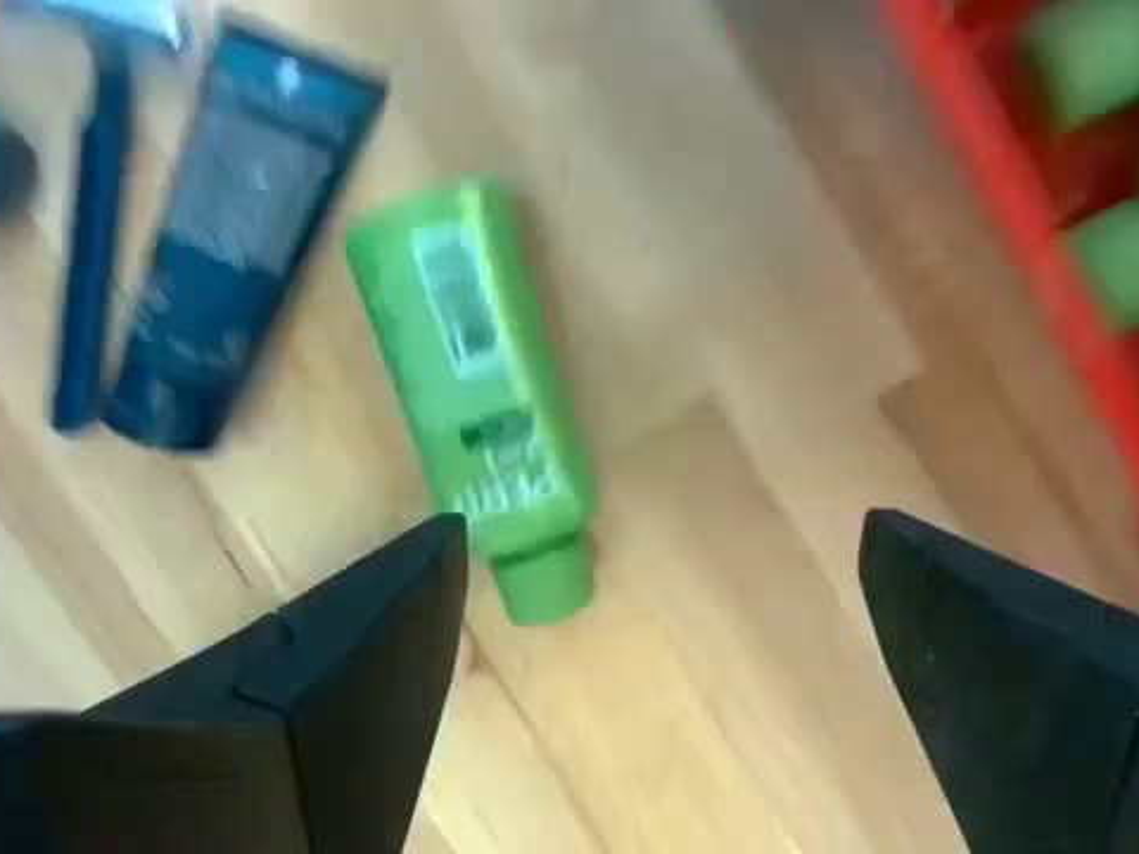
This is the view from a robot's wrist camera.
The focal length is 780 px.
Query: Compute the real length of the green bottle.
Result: 9.8cm.
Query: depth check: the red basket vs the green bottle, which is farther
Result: The green bottle.
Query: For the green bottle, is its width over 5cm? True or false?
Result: False.
